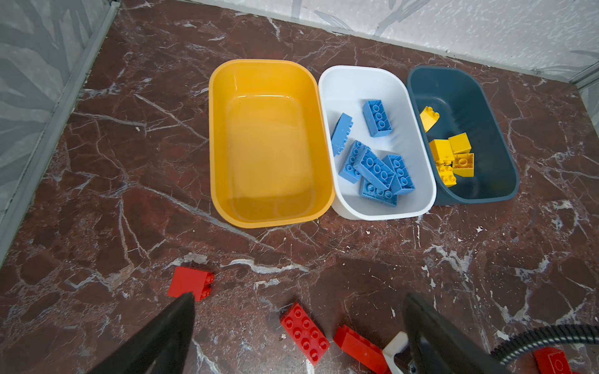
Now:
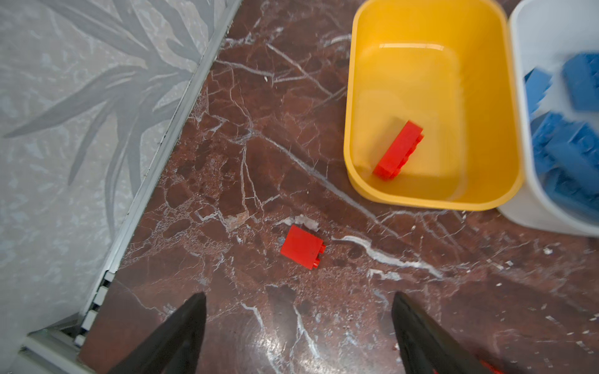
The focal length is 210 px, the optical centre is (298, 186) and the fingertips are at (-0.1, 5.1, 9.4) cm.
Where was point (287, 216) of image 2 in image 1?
[175, 258]
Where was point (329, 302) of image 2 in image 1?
[225, 322]
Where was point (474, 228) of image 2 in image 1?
[324, 228]
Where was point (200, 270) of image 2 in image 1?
[79, 342]
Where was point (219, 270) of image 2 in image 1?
[105, 334]
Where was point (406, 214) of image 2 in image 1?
[278, 230]
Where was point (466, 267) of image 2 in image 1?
[322, 258]
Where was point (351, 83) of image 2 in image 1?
[212, 132]
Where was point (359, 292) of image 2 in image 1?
[249, 304]
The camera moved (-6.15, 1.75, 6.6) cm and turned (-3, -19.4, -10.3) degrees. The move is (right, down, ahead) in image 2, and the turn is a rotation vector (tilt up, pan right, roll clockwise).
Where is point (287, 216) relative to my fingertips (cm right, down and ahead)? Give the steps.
In image 1: (175, 258)
Lens distortion: small
With the camera's turn undone = (175, 258) rotated by (3, 19.4, 10.3) degrees = (250, 224)
Shift in x = 250 - 287 = -37 px
Pixels from centre = 250 - 298 = -48 px
Depth = (focal length * move right - pixels from centre * move ahead) / shift = (210 * (-6.15) - (-48) * 6.6) / (-37) = (-1291.5 - (-316.8)) / (-37) = -974.7 / (-37) = 26.3 cm
Right of the camera ≈ -1.4 cm
Down from the camera ≈ 3.6 cm
From the fingertips = (right, down, depth) - fingertips = (-1.4, 3.6, 26.3) - (-0.1, 5.1, 9.4) = (-1.3, -1.5, 16.9) cm
Between the fingers? no
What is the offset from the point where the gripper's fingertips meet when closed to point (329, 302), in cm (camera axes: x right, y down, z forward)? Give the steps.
In image 1: (225, 322)
Lens distortion: small
With the camera's turn undone = (225, 322) rotated by (3, 19.4, 10.3) degrees = (280, 291)
Shift in x = 280 - 329 = -49 px
Pixels from centre = 280 - 298 = -18 px
Depth = (focal length * move right - pixels from centre * move ahead) / shift = (210 * (-6.15) - (-18) * 6.6) / (-49) = (-1291.5 - (-118.8)) / (-49) = -1172.7 / (-49) = 23.9 cm
Right of the camera ≈ 3.6 cm
Down from the camera ≈ 12.4 cm
From the fingertips = (right, down, depth) - fingertips = (3.6, 12.4, 23.9) - (-0.1, 5.1, 9.4) = (3.7, 7.3, 14.5) cm
Between the fingers? no
